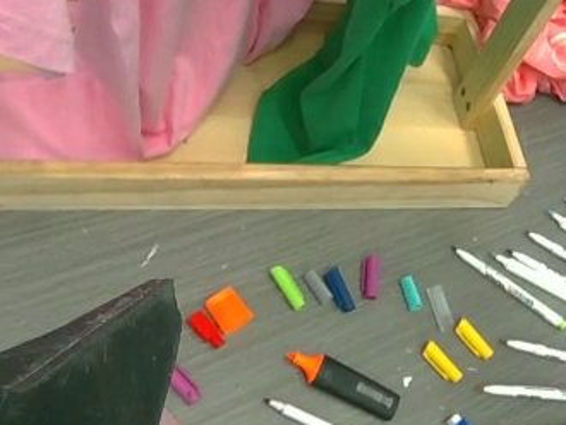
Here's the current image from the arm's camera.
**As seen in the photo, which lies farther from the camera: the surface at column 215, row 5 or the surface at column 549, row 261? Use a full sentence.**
Given the surface at column 215, row 5 and the surface at column 549, row 261, the farther one from the lens is the surface at column 549, row 261.

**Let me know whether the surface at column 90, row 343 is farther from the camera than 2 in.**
yes

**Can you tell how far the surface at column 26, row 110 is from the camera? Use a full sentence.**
Along the camera's viewing axis, the surface at column 26, row 110 is 23.3 in out.

